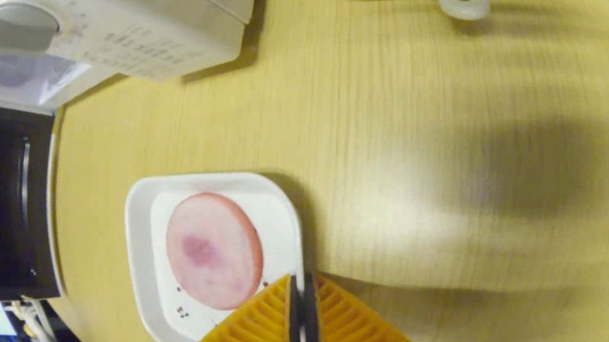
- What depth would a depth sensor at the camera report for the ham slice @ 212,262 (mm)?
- 167mm
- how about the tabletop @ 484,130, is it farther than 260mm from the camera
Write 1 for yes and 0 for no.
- 0
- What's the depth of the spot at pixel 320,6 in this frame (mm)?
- 152mm
